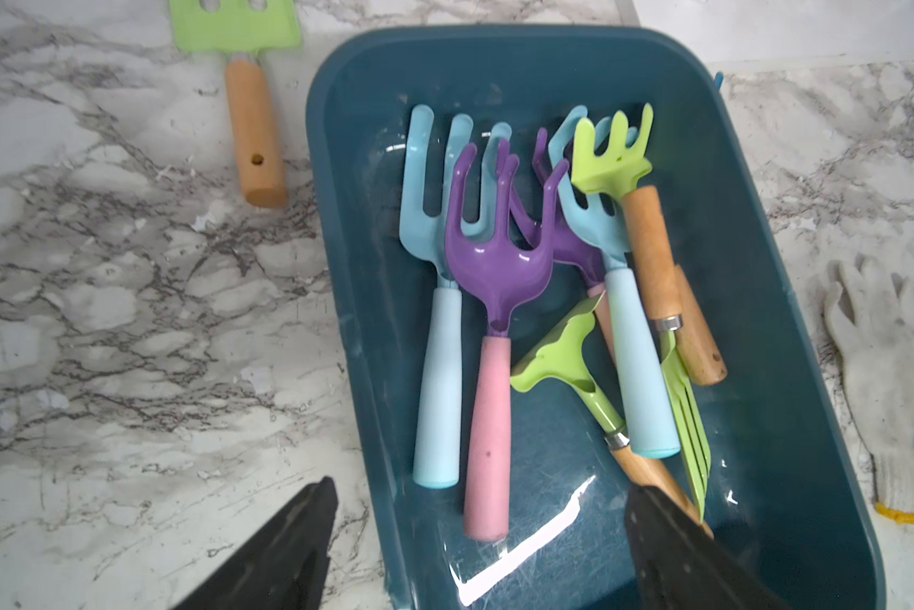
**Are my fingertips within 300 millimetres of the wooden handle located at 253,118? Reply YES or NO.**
YES

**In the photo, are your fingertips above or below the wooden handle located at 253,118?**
below

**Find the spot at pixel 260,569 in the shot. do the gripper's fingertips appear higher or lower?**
higher

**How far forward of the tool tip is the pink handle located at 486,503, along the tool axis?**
60 millimetres

